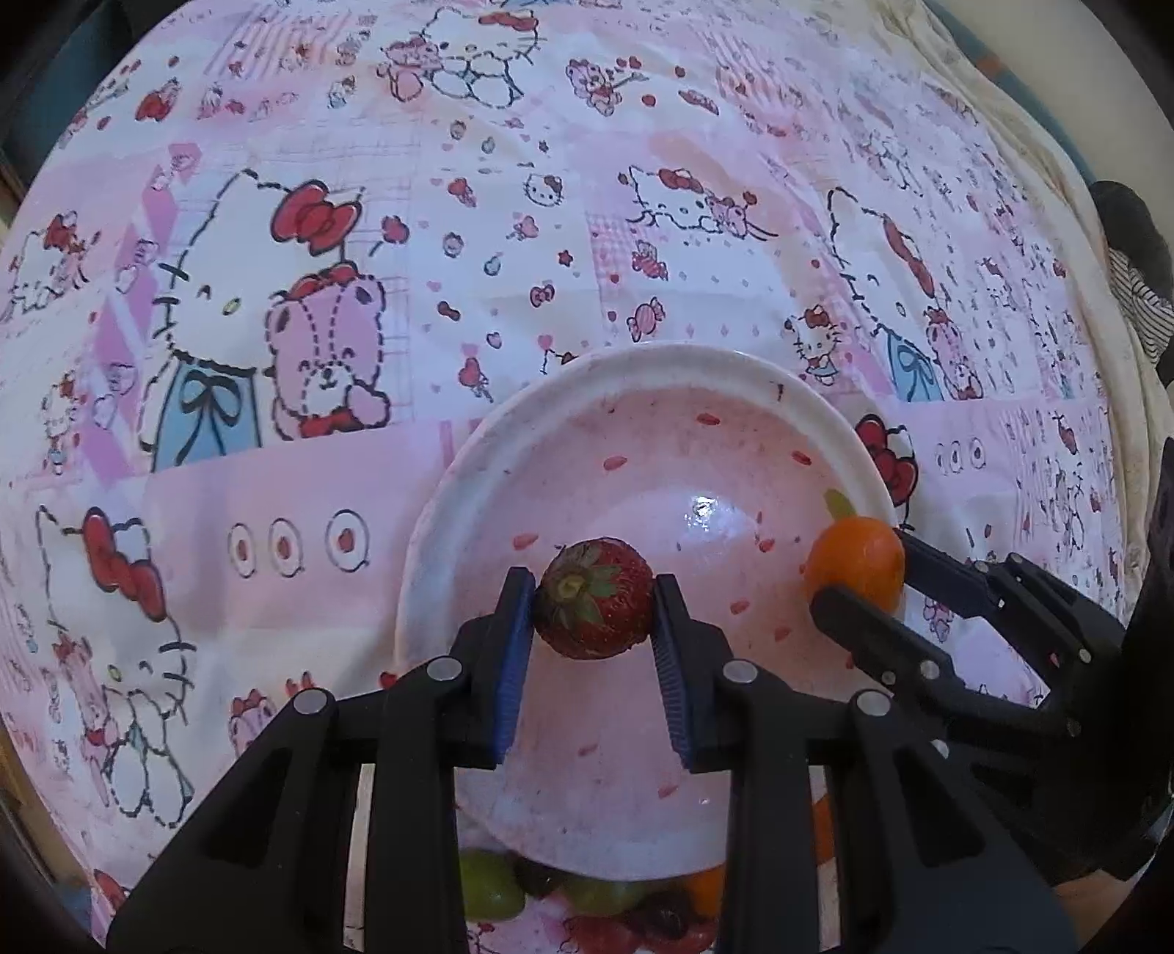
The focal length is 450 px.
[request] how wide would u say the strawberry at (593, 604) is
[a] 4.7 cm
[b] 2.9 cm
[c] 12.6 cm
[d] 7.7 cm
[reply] b
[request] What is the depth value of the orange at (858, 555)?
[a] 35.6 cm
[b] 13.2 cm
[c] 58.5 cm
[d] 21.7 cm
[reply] b
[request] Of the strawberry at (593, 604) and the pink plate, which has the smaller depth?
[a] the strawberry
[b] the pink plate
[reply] a
